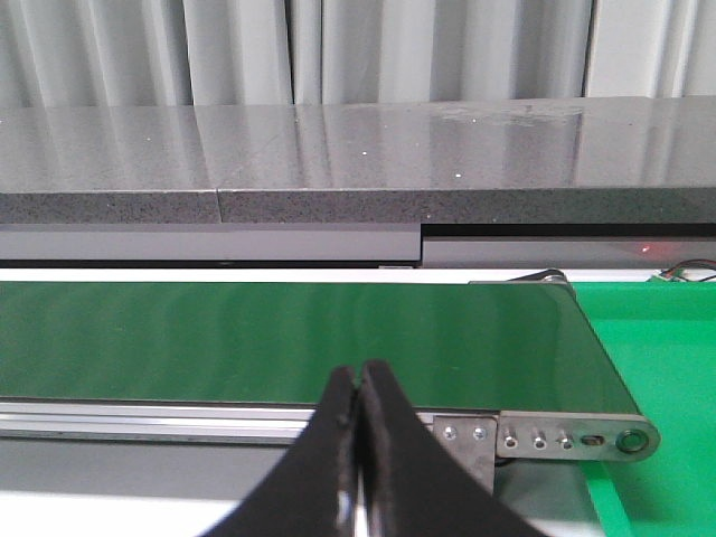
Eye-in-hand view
[request] Looking at this photo, what's the depth of the spot at (642, 356)?
[reply] About 44.8 centimetres from the camera.
[request] Taking 70 centimetres as the threshold, is the spot at (619, 44) beyond it from the camera? (yes/no)
[reply] yes
[request] Determine the distance from the spot at (404, 387) to the spot at (619, 44).
[reply] approx 102.1 centimetres
